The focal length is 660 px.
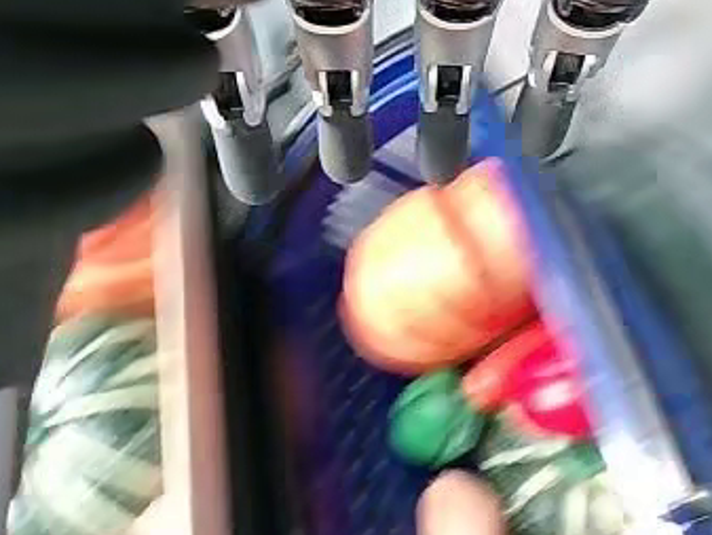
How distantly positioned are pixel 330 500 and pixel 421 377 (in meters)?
0.13

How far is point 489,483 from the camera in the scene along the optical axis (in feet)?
1.82

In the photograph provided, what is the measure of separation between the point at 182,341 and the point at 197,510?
0.13m

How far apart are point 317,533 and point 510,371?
0.20 meters

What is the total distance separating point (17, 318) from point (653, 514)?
287 millimetres

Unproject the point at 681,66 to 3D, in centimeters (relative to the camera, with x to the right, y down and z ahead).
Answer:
(36.1, -22.0, 74.6)

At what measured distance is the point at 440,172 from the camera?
0.655ft

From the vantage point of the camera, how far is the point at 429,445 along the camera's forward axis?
1.859 feet

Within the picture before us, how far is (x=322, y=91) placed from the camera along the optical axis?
15.6 cm

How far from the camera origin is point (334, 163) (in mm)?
181

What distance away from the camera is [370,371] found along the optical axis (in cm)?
62.9

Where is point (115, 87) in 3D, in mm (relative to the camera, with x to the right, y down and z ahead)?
(-20, -15, 58)

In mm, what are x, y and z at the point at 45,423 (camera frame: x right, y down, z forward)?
(-224, 115, 490)

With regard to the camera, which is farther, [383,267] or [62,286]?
[383,267]

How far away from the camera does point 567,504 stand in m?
0.51

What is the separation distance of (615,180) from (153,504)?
60.1cm

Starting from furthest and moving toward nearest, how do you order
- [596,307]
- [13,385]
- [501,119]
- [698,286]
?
1. [698,286]
2. [501,119]
3. [596,307]
4. [13,385]

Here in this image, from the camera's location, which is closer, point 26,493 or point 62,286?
point 62,286

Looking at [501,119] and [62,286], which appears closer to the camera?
[62,286]

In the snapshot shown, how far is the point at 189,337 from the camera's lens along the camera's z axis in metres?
0.52

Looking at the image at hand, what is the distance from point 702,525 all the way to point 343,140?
0.780 feet

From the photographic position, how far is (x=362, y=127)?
17.0 cm

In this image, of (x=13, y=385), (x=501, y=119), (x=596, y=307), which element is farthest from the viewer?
(x=501, y=119)
